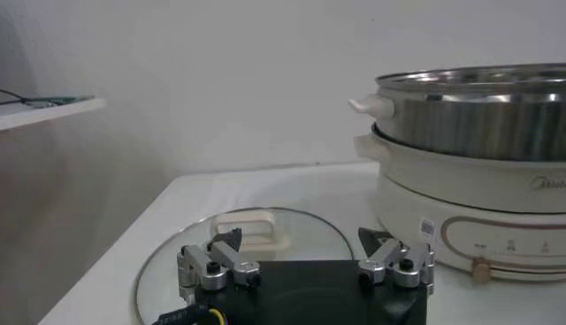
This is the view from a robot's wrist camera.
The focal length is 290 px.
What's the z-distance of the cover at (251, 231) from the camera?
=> ~37.9 centimeters
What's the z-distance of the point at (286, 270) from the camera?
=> ~16.2 centimeters
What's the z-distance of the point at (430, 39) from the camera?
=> ~63.6 centimeters
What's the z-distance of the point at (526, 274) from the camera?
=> ~30.2 centimeters
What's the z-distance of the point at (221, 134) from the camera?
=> ~71.1 centimeters
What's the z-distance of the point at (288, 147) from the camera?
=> ~72.0 centimeters
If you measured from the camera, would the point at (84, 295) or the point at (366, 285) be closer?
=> The point at (366, 285)
